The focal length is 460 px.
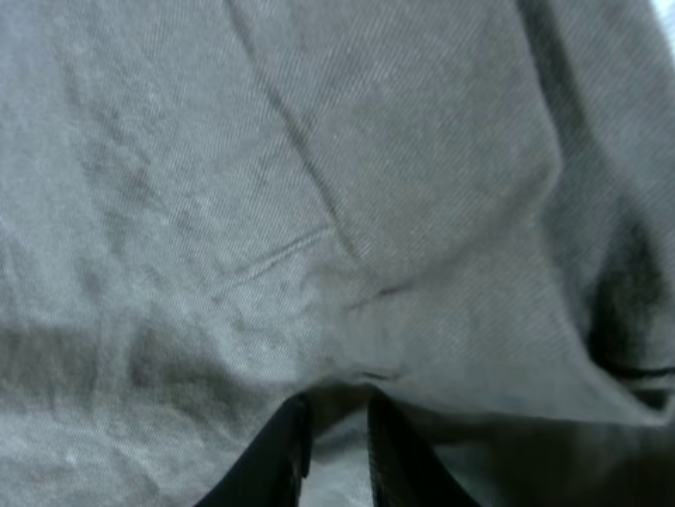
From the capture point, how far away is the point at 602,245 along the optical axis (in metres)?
0.08

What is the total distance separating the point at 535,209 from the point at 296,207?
0.04 metres

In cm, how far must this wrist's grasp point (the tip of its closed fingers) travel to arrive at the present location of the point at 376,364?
1.4

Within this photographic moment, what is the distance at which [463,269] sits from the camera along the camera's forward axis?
0.08m

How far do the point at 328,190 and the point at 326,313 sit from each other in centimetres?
2.6

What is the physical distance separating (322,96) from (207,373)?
0.07m

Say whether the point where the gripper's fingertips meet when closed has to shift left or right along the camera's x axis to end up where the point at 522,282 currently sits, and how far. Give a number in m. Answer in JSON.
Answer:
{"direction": "right", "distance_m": 0.033}

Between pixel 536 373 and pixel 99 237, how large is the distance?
9.8 cm

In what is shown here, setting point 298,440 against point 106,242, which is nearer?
point 298,440

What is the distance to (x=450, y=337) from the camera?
0.286 ft

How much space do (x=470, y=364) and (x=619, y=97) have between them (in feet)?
0.17

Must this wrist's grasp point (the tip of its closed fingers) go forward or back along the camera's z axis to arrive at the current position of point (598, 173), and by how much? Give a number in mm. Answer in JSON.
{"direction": "back", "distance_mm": 21}

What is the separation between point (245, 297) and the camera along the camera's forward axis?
0.10 meters

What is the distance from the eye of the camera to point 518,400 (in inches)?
3.52

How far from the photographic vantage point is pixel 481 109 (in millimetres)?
76

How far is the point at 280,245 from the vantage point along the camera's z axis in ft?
0.31

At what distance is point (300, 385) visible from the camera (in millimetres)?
105

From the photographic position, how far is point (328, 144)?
8.6 centimetres

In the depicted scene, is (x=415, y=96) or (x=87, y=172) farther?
(x=87, y=172)

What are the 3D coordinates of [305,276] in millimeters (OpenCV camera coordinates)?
(-7, 5, 95)

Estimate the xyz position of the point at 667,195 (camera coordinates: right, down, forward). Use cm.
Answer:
(5.2, -0.9, 7.1)

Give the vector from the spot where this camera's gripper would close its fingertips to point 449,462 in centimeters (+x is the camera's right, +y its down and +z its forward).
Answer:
(2.4, 1.0, 0.3)

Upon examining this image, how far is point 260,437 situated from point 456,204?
51mm

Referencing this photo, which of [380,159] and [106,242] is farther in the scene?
[106,242]

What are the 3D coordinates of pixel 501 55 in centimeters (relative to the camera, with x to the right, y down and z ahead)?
(2.6, -3.1, 7.2)
